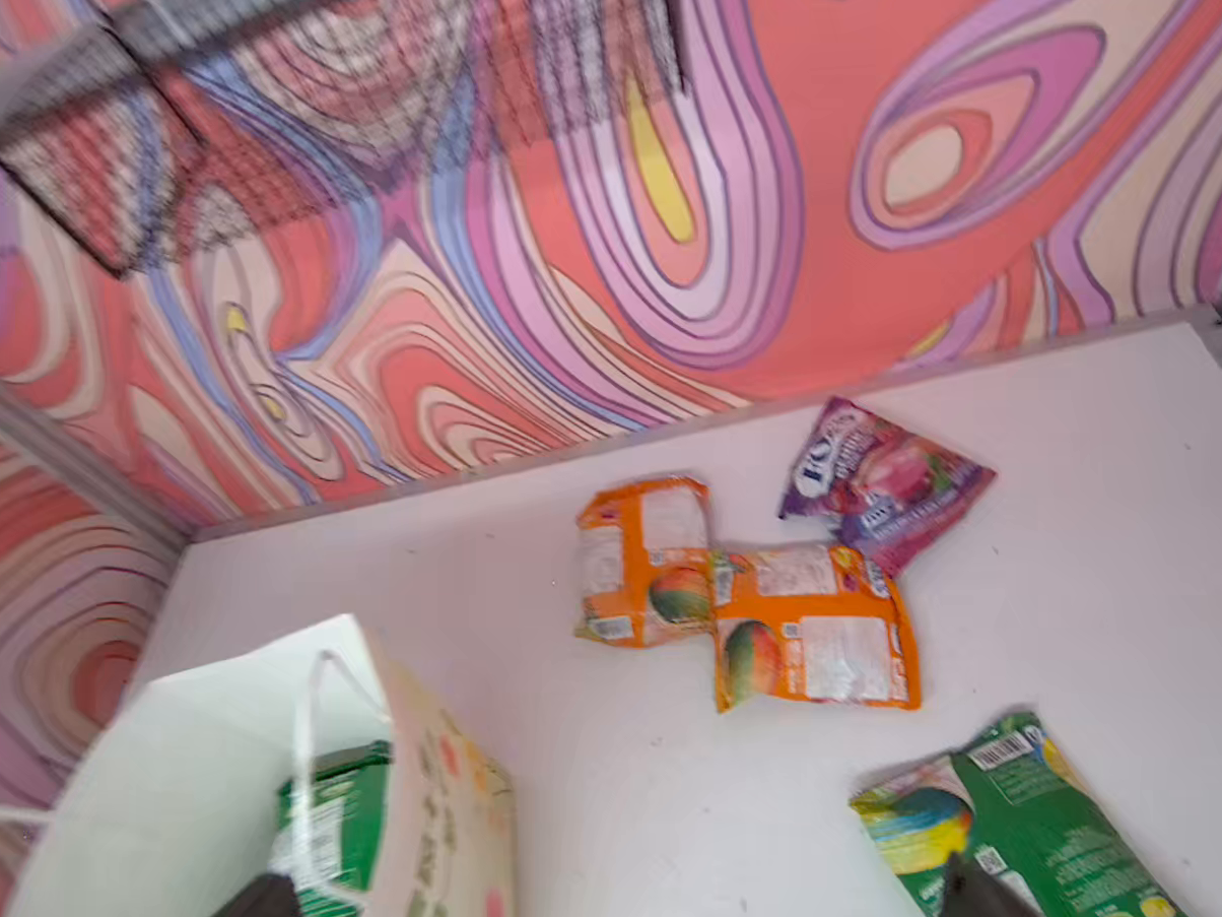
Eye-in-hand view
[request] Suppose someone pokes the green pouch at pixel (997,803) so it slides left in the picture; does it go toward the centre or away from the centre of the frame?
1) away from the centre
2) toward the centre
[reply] 2
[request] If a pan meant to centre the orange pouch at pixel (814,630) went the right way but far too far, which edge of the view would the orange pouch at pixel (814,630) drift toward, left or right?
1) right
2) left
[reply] 2
